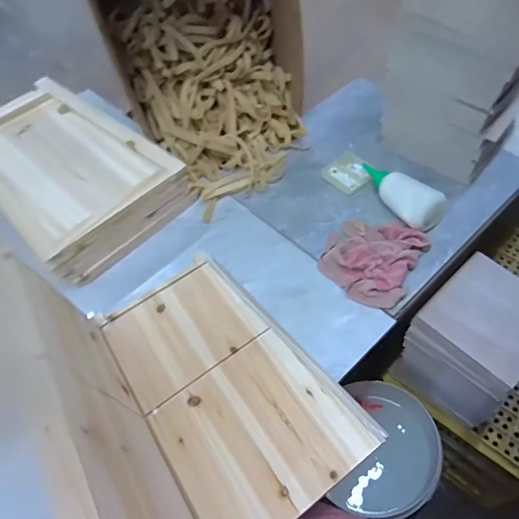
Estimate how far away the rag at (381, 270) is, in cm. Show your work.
Opposite edges: (396, 222), (354, 301)
Real size: about 13.1 cm
Size in pixels = sqrt((396 - 354)^2 + (301 - 222)^2) = 89 px
Focal length: about 440 px
Depth = focal length * real size / size in pixels = 440 * 13.1 / 89 = 64.8 cm
